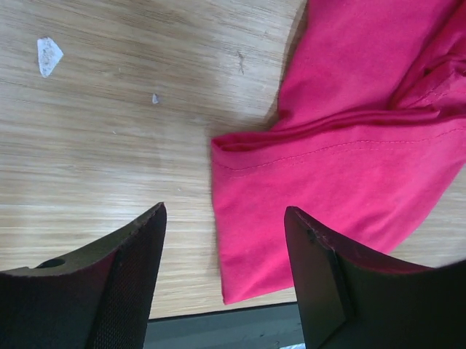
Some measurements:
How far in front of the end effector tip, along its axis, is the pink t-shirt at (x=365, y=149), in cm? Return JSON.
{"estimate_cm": 4.7}

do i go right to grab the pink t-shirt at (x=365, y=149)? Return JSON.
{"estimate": true}

